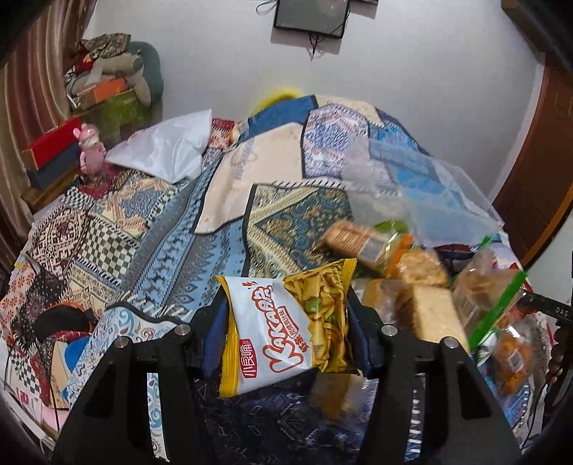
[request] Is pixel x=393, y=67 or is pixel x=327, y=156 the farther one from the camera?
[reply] The more distant is pixel x=393, y=67.
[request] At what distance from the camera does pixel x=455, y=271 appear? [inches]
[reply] Pixel x=455, y=271 sits about 8.7 inches away.
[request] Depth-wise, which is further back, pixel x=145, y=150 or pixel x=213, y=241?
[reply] Probably pixel x=145, y=150.
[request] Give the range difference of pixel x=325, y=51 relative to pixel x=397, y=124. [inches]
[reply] Pixel x=325, y=51 sits 14.8 inches further back.
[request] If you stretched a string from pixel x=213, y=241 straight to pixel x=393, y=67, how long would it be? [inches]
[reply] Best guess: 57.9 inches.
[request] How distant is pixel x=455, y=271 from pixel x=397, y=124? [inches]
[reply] It comes to 22.1 inches.
